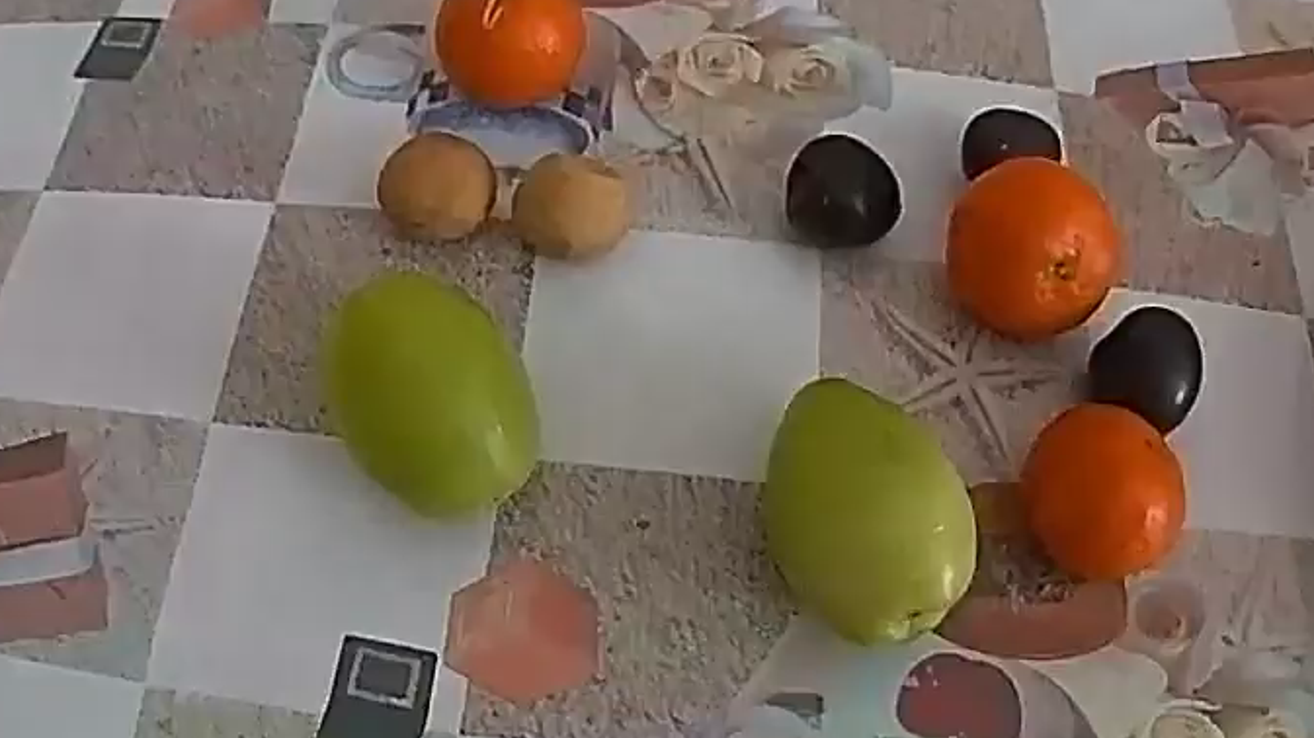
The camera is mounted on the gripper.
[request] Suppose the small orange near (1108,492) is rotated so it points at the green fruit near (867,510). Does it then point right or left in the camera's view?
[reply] Left.
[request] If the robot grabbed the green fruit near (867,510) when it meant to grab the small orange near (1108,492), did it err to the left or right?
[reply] Left.
